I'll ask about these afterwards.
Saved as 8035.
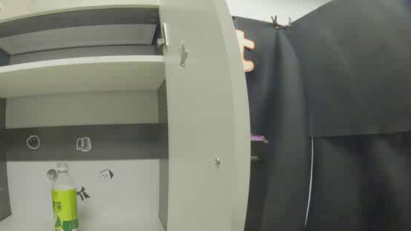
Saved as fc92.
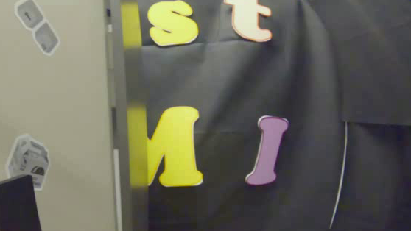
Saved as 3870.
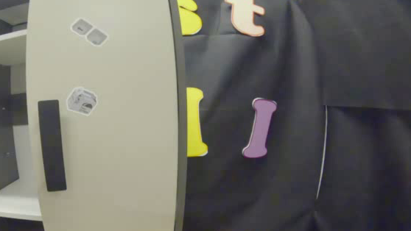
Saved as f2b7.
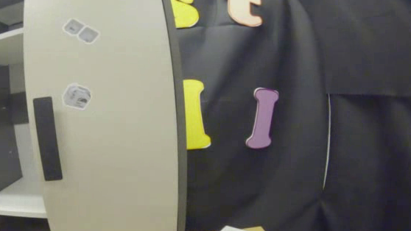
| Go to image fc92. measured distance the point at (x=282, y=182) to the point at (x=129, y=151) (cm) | 74.0 |
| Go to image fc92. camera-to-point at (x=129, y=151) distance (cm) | 29.5 |
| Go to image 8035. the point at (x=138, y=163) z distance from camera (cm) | 65.5 |
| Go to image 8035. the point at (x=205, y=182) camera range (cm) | 26.7 |
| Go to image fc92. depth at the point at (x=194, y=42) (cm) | 86.6 |
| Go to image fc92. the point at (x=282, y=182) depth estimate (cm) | 86.5 |
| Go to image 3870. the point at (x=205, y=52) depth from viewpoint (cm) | 99.2 |
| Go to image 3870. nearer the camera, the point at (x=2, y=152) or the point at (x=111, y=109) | point at (x=111, y=109) |
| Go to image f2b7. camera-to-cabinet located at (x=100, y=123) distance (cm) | 34.2 |
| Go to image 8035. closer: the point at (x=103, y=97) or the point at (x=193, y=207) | point at (x=193, y=207) |
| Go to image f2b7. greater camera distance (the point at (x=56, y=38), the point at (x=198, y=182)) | point at (x=198, y=182) |
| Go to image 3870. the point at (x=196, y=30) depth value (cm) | 99.3 |
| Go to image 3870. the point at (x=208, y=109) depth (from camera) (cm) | 98.4 |
